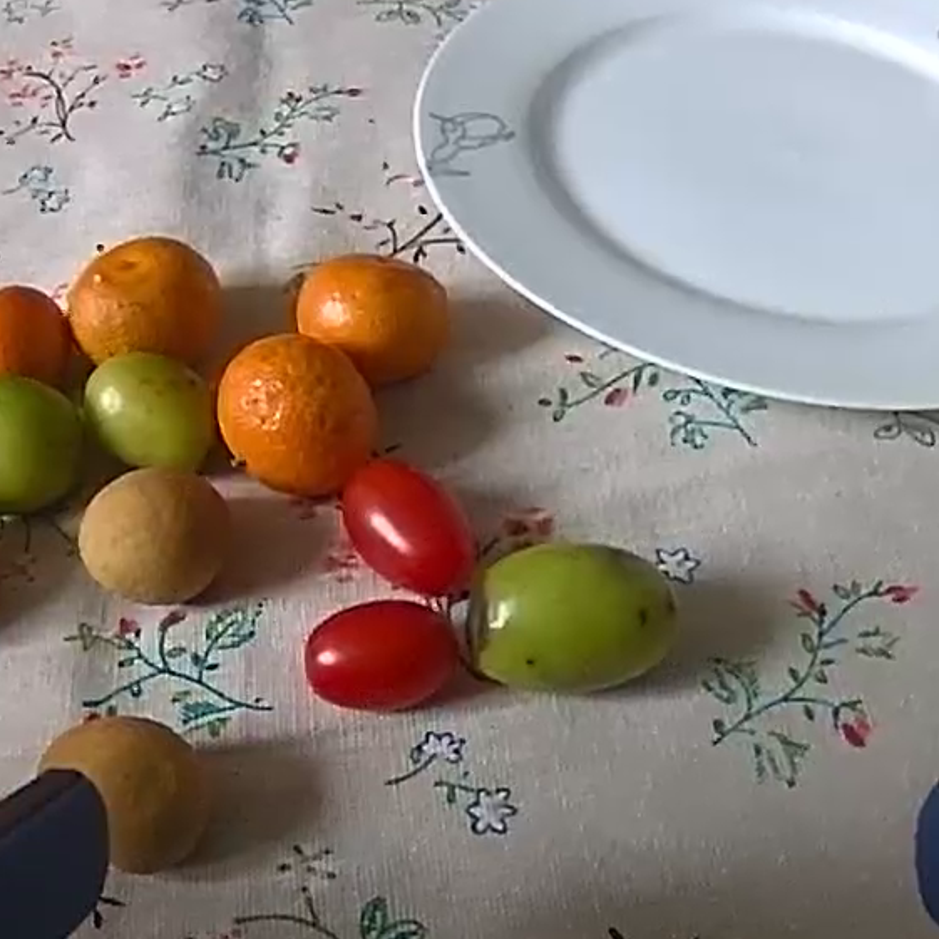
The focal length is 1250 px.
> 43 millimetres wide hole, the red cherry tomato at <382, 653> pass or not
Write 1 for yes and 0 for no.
1
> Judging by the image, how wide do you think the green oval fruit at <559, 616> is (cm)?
Best guess: 3.6 centimetres.
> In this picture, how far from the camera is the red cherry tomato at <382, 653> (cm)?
I'd estimate 21.8 centimetres.
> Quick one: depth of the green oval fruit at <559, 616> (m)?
About 0.211 metres.
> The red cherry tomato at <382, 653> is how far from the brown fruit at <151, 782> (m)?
My estimate is 0.047 metres.
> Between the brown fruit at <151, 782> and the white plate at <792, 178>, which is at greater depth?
I think the white plate.
